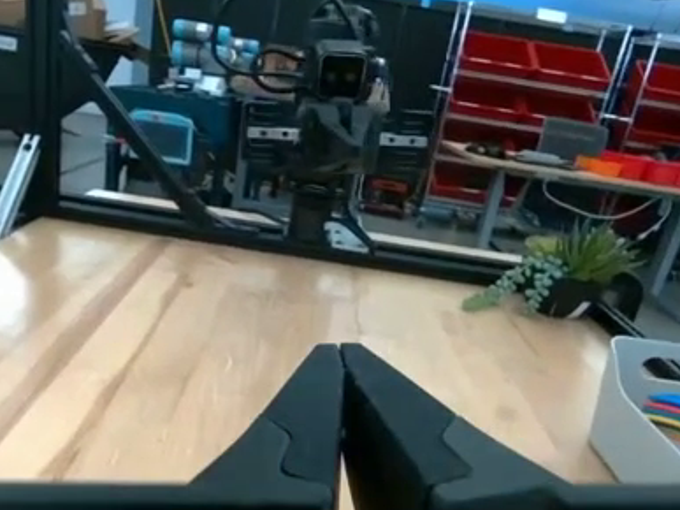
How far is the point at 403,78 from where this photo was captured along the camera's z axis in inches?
159.08

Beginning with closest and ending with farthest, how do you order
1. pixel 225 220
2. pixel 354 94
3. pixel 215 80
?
pixel 354 94
pixel 225 220
pixel 215 80

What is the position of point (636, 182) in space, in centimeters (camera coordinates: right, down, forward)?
(156.5, -38.5, 321.3)

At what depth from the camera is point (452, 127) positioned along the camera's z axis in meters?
3.972

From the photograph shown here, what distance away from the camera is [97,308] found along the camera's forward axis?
0.506 m

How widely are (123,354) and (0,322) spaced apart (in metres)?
0.113

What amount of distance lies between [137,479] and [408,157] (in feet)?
1.245

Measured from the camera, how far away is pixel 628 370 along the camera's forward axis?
0.455 m

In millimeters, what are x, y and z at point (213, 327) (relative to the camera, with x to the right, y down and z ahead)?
(-118, 67, 517)

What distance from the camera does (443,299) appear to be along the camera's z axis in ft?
2.303

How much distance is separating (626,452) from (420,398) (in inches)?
15.32

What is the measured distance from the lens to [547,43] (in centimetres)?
402.0

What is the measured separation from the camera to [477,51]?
396.4cm

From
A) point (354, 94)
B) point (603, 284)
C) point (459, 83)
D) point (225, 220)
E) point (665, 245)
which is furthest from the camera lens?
point (459, 83)

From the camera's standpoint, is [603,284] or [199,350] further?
[603,284]

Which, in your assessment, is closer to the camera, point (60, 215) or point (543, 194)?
point (60, 215)

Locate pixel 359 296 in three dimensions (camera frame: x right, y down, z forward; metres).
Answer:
(0.020, 0.047, 0.657)

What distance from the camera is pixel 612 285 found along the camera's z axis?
2.335 feet

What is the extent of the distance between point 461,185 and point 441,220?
25.5cm

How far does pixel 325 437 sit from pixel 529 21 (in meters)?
4.497

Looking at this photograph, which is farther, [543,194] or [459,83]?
[459,83]

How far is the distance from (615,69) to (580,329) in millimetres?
3964

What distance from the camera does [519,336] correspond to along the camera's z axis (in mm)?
631
